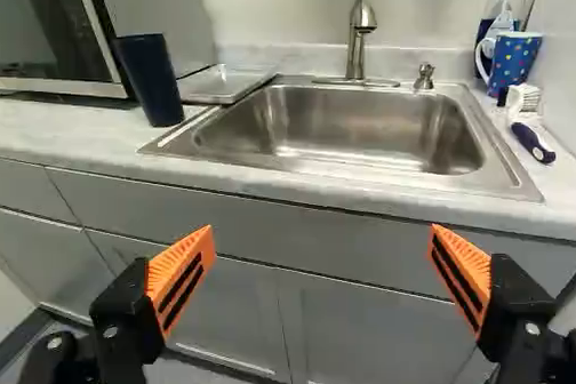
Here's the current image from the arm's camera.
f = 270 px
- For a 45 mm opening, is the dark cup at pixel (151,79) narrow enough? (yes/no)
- No
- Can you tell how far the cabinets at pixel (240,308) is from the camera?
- 636 mm
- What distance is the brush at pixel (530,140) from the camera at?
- 451 mm
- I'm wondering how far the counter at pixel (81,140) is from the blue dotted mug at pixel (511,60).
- 915 mm
